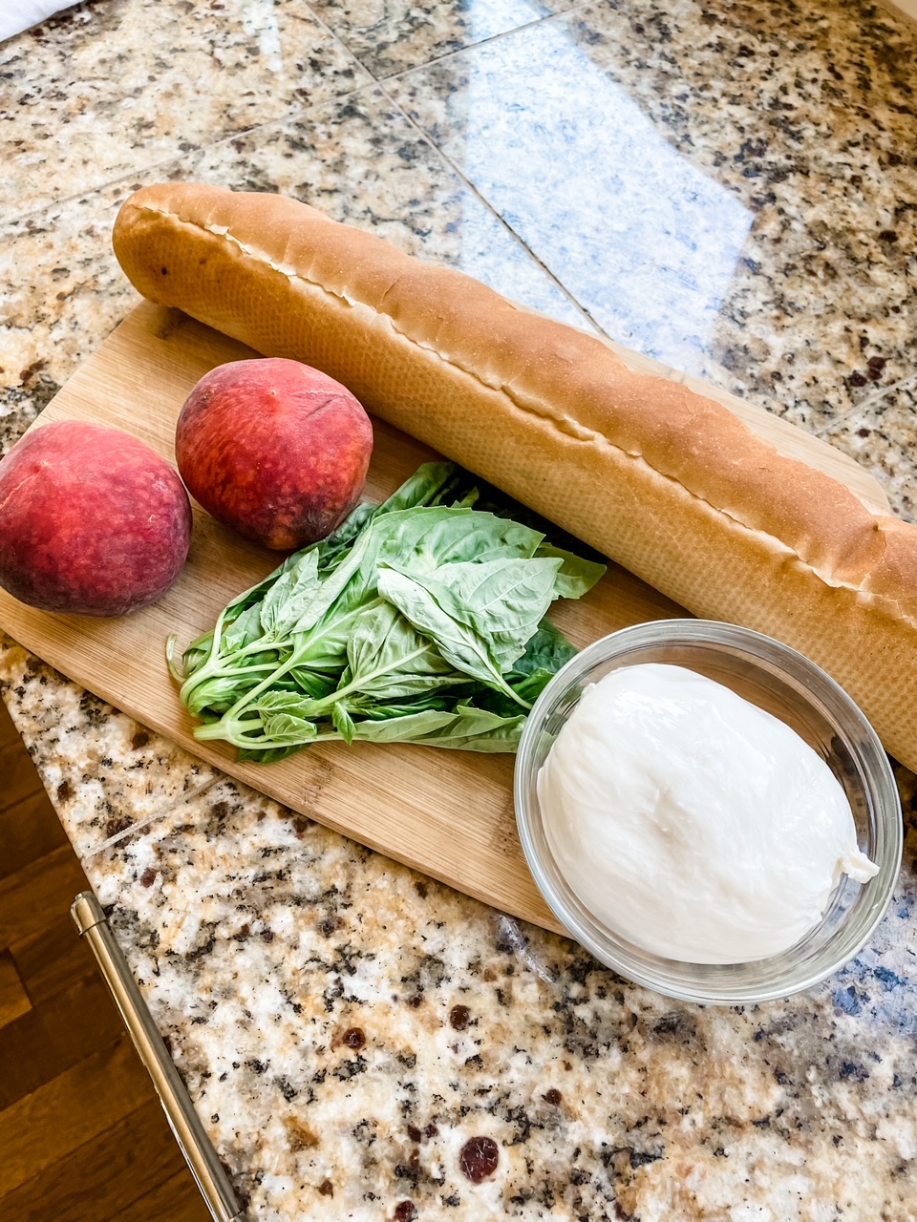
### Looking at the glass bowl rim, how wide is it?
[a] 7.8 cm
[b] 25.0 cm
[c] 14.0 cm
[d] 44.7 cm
c

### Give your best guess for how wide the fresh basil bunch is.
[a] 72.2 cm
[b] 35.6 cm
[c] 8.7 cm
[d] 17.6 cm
c

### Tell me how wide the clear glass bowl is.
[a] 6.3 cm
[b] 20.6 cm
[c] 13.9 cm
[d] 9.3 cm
c

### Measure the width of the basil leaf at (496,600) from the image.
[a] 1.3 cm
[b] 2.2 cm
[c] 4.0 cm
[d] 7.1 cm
c

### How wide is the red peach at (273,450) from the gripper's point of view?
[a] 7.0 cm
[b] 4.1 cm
a

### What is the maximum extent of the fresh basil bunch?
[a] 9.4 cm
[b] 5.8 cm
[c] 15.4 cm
c

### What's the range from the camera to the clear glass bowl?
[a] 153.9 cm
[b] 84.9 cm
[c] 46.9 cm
c

